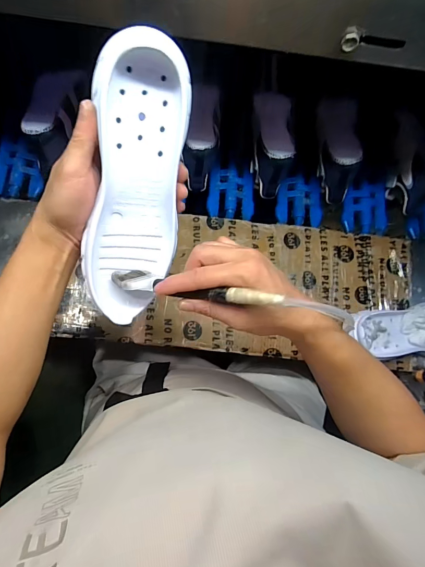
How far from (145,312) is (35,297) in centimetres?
25.4

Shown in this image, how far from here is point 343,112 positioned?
69.9 cm

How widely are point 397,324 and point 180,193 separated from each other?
479mm

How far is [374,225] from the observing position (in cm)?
72.6

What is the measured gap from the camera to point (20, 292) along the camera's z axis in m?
0.32

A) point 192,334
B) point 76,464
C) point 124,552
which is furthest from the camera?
point 192,334

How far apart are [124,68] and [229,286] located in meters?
0.20

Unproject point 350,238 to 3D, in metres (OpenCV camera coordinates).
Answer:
(0.261, -0.085, 0.664)

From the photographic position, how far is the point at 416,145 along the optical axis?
692 mm

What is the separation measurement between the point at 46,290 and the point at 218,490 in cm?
24.8

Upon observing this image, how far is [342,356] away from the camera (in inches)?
13.36

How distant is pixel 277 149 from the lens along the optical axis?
24.16 inches

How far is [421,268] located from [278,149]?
1.186ft

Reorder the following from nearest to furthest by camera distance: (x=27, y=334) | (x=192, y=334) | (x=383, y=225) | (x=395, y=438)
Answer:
(x=27, y=334), (x=395, y=438), (x=192, y=334), (x=383, y=225)

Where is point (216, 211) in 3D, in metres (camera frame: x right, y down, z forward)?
(0.005, -0.143, 0.676)

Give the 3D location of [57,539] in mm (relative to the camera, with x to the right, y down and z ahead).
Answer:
(-90, 149, 178)

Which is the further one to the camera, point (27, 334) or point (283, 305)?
point (27, 334)

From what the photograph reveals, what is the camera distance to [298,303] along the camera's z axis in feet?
0.97

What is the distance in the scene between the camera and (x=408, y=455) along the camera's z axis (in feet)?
1.15

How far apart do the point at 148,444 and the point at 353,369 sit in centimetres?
21.4

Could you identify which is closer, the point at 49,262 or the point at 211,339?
the point at 49,262

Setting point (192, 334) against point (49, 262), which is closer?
point (49, 262)

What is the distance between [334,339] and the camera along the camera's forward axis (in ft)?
1.10
